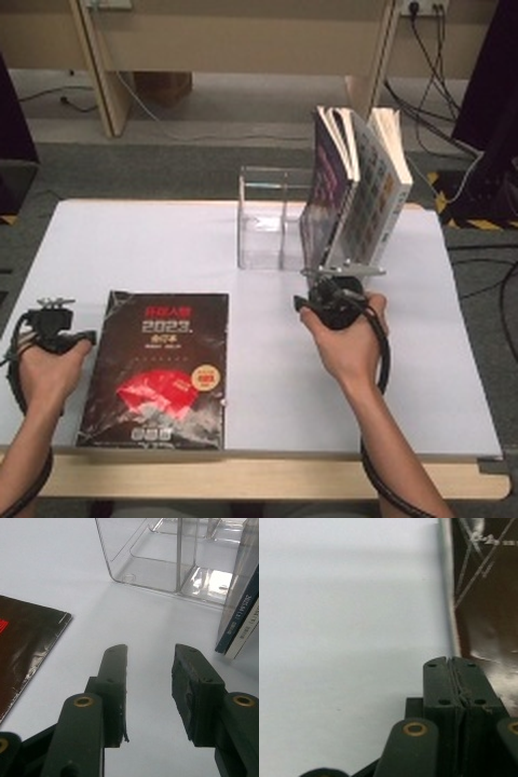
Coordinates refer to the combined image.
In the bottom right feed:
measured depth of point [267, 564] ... 13.9 centimeters
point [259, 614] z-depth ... 12.9 centimeters
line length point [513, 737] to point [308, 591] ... 10.5 centimeters
